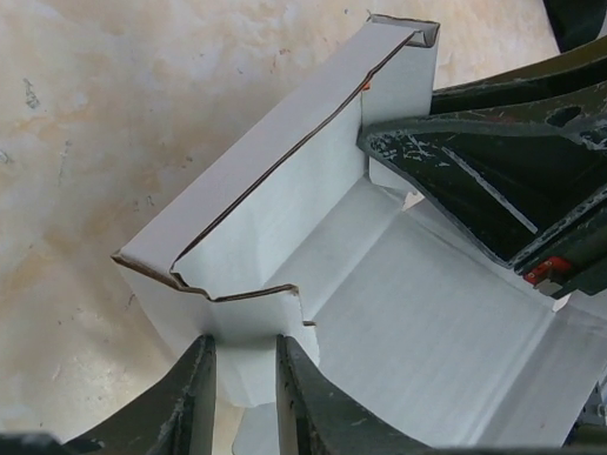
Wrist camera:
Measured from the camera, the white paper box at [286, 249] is 20.9 cm away.
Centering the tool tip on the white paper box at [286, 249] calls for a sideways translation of 1.7 cm right.
